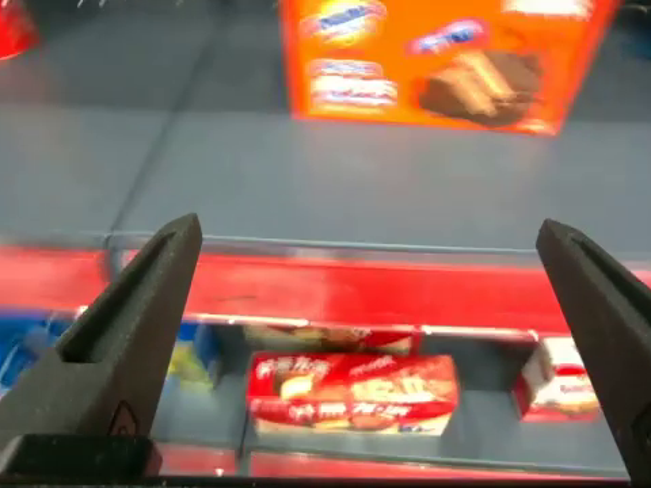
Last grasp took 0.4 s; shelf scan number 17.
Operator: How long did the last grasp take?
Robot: 0.4 s
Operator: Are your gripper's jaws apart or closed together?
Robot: The gripper's jaws are apart.
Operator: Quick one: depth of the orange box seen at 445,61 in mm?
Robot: 266 millimetres
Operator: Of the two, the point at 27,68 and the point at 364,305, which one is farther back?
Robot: the point at 27,68
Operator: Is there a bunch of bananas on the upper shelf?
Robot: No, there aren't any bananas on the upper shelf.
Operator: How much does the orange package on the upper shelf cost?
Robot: I can't tell its price from the photo.
